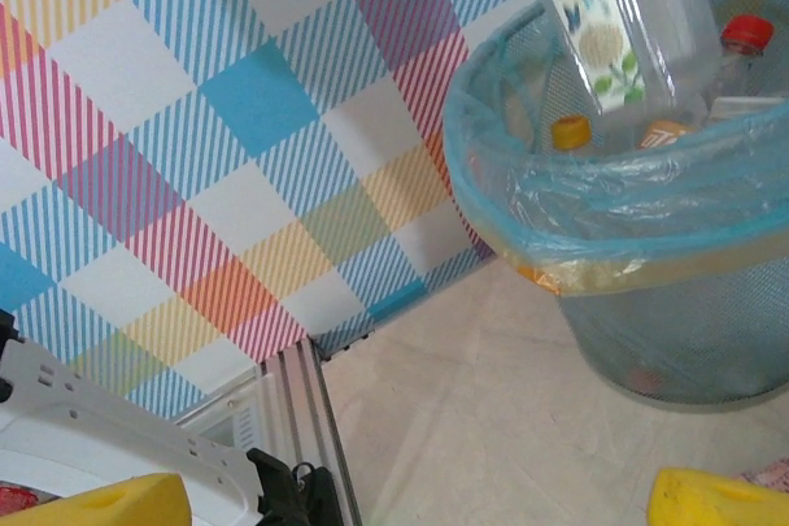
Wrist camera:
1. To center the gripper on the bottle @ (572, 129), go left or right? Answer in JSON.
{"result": "right"}
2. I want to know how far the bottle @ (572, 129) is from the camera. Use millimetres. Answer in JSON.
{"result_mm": 404}
